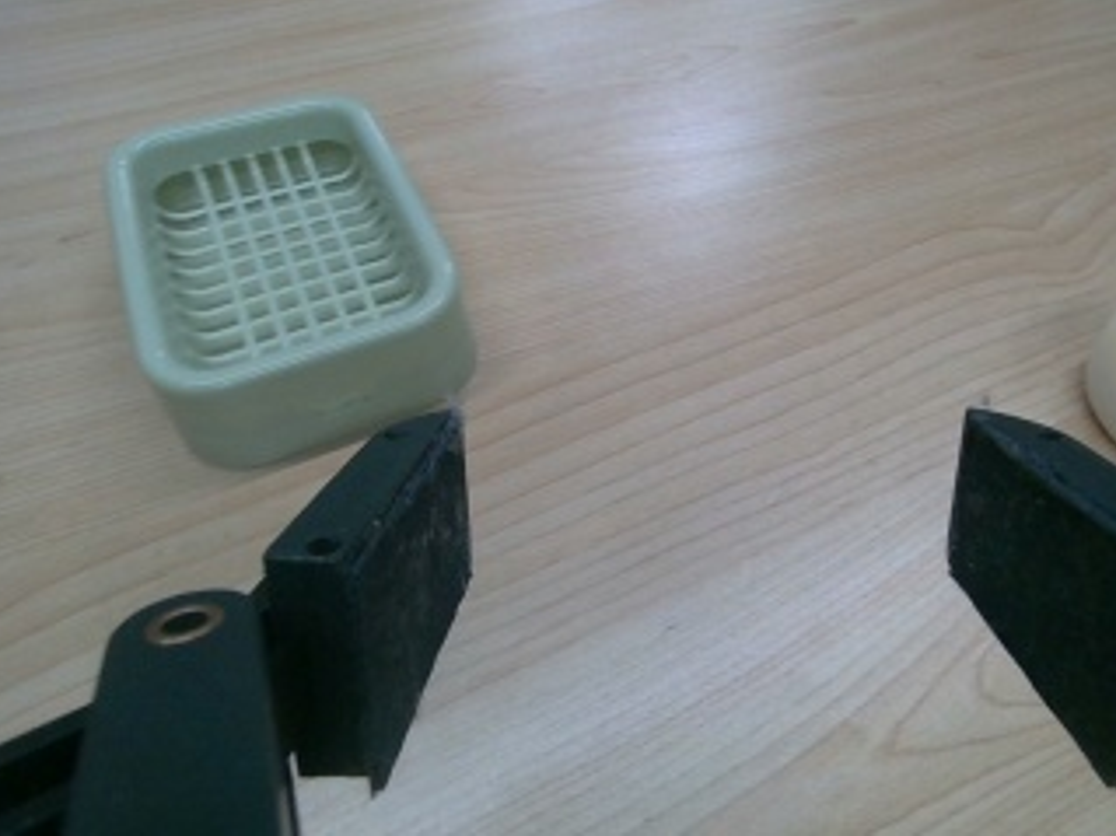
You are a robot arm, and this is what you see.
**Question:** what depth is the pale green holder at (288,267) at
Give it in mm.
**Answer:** The depth of the pale green holder at (288,267) is 232 millimeters.

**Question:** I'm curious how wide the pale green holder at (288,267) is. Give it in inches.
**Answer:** Edge to edge, the pale green holder at (288,267) spans 3.2 inches.

